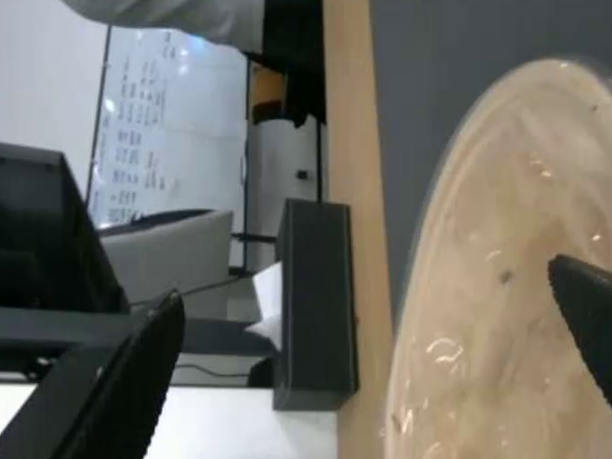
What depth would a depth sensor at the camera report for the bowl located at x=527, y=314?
Roughly 21.7 cm

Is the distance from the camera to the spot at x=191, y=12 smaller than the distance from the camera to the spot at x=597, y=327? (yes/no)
No

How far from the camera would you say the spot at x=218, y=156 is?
Roughly 289.9 cm

